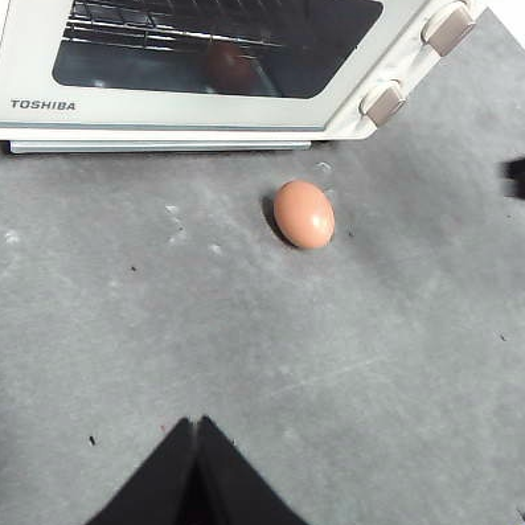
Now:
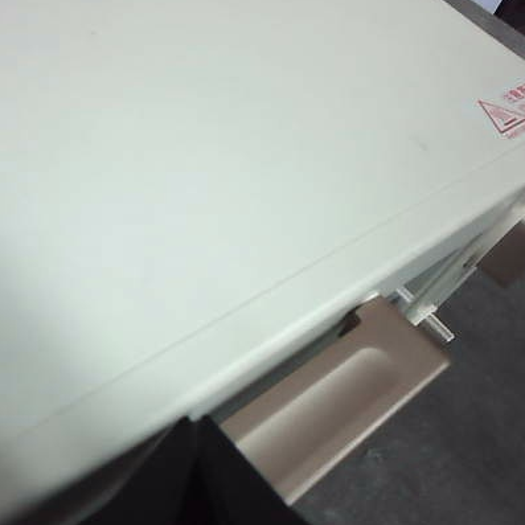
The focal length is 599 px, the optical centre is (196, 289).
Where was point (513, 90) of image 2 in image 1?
out of view
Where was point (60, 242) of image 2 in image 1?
out of view
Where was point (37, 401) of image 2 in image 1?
out of view
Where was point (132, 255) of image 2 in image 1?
out of view
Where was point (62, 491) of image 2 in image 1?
out of view
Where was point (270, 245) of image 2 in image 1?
out of view
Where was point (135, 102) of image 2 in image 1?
out of view
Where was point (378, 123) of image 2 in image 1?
out of view
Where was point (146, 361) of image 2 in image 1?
out of view
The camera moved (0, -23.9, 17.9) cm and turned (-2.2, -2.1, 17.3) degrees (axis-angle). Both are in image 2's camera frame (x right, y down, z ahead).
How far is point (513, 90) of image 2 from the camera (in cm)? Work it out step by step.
In image 1: out of view, so can't triangulate
Estimated depth ≈ 21.6 cm
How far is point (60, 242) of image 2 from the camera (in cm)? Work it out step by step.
In image 1: out of view, so can't triangulate
Estimated depth ≈ 13.3 cm
